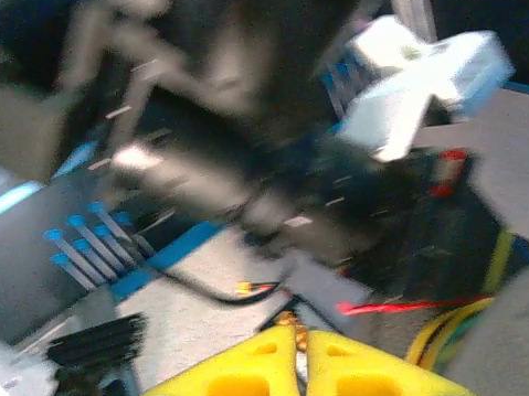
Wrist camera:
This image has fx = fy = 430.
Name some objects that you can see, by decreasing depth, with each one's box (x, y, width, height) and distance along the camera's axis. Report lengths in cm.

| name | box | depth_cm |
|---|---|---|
| yellow cable | [420, 298, 74, 72] | 22.3 |
| yellow cable | [405, 309, 52, 56] | 22.2 |
| yellow cable | [483, 228, 32, 65] | 20.8 |

